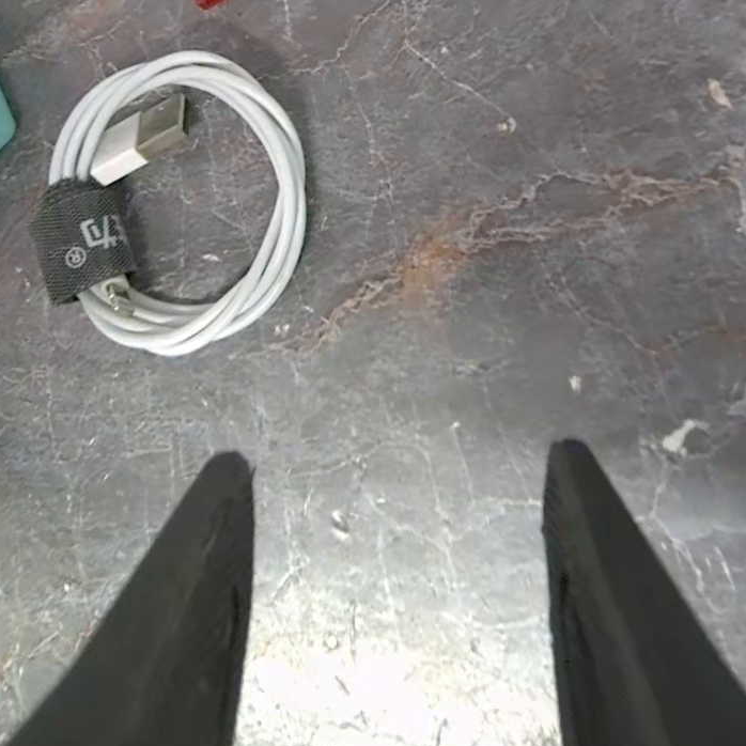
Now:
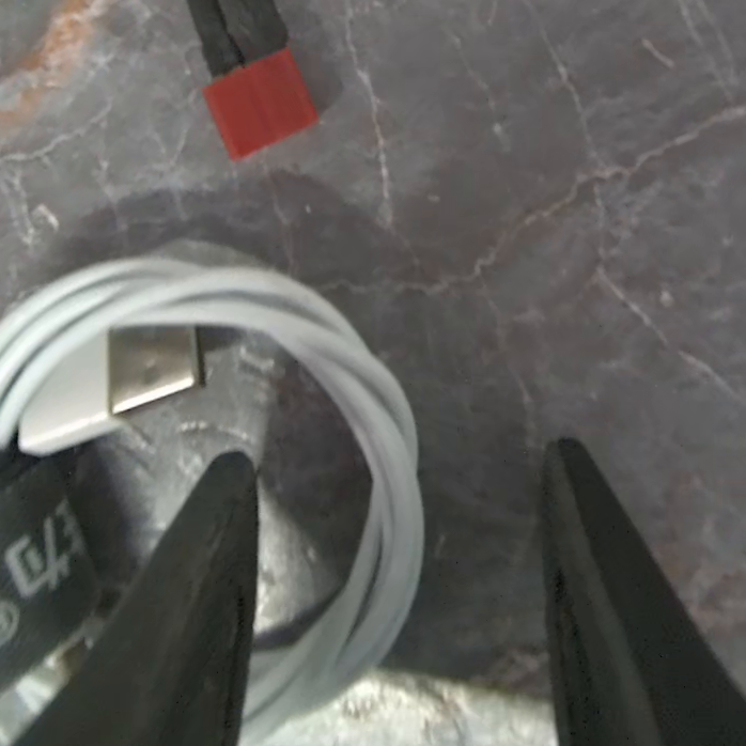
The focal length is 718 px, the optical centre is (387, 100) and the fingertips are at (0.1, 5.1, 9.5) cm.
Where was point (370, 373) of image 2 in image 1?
[268, 107]
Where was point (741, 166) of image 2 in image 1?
out of view
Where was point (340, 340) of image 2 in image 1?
[250, 88]
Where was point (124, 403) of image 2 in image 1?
[145, 143]
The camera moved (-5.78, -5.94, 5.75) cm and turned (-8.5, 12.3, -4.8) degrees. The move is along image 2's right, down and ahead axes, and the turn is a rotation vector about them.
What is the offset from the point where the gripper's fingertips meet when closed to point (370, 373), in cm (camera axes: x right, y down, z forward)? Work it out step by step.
Match in image 1: (268, 107)
Lens distortion: small
Without the rotation = (268, 107) rotated by (8.5, -12.3, 4.8) degrees = (103, -21)
Shift in y = -21 - 373 = -394 px
Pixels from centre = -21 - 100 = -121 px
Depth = (focal length × move down - pixels from centre × move ahead) / shift = (718 × (-5.94) - (-121) × 5.75) / (-394) = (-4264.92 - (-695.75)) / (-394) = -3569.17 / (-394) = 9.1 cm
Right of the camera ≈ -0.2 cm
Down from the camera ≈ 3.2 cm
Offset = (right, down, depth) - fingertips = (-0.2, 3.2, 9.1) - (0.1, 5.1, 9.5) = (-0.3, -1.9, -0.4) cm
If I closed now, would that point be between the fingertips? no
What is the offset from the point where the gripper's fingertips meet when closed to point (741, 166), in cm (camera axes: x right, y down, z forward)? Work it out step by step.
Match in image 1: out of view, so can't triangulate
Estimated depth ≈ 9.8 cm
Right of the camera = (x - centre x) × depth / focal length = (741 - 387) × 9.8 / 718 = 4.8 cm
Down from the camera = (y - centre y) × depth / focal length = (166 - 100) × 9.8 / 718 = 0.9 cm
Offset = (right, down, depth) - fingertips = (4.8, 0.9, 9.8) - (0.1, 5.1, 9.5) = (4.7, -4.2, 0.3) cm
If I closed now, would that point be between the fingertips? no
